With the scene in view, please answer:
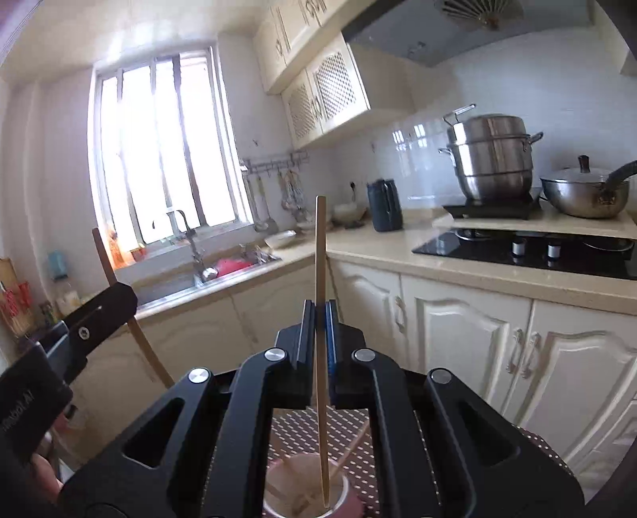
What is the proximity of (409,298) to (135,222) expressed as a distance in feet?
4.95

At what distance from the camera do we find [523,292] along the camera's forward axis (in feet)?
1.24

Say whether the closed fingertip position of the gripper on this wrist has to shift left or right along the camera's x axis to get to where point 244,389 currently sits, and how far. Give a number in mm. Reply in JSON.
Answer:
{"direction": "left", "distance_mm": 23}

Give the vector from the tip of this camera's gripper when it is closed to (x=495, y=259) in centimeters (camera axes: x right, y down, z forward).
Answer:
(44.4, 0.0, 38.1)

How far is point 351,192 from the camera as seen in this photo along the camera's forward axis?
1706 mm

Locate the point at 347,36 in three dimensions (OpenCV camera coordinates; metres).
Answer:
(0.094, -0.716, 0.613)

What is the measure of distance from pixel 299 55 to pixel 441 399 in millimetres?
1417

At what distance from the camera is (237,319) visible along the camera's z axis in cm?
88.3

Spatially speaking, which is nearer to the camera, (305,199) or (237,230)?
(237,230)

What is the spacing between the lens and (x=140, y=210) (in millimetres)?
1208

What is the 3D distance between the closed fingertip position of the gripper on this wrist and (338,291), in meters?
0.98

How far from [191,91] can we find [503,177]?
5.908 ft

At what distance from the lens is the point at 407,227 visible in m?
1.08

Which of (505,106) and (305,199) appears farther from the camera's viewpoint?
(305,199)

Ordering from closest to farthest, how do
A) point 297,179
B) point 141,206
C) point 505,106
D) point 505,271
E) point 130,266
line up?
1. point 505,271
2. point 505,106
3. point 130,266
4. point 141,206
5. point 297,179

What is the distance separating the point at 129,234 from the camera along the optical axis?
1.17 meters

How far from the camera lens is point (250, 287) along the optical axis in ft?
2.97

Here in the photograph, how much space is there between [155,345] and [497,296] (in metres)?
1.09

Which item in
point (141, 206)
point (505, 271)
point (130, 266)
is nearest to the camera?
point (505, 271)

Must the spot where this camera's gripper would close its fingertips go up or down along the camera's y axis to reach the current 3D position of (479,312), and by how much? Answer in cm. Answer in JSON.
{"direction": "down", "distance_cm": 13.2}

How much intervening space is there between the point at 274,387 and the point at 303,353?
18 millimetres

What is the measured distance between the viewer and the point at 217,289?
849 mm

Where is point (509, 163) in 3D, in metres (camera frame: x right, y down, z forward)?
(0.524, -0.227, 0.504)

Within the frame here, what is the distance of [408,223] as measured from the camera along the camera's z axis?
3.808ft

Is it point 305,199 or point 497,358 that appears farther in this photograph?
point 305,199

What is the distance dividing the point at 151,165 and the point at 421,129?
5.171 ft

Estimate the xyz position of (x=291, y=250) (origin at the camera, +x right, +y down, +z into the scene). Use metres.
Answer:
(-0.140, 0.024, 1.196)
